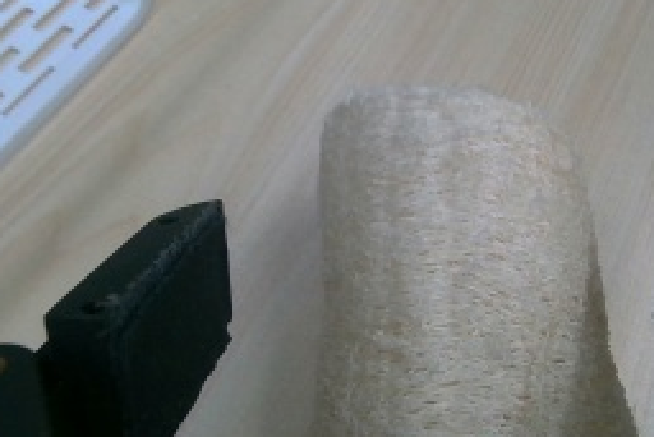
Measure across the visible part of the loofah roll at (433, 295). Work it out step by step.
Actual size ~ 5.2 cm
Endpoints: (325, 295), (601, 295)
Size in pixels = 601 - 325 = 276 px
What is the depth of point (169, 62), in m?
0.189
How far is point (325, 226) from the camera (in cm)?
11.5
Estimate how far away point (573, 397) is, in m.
0.088
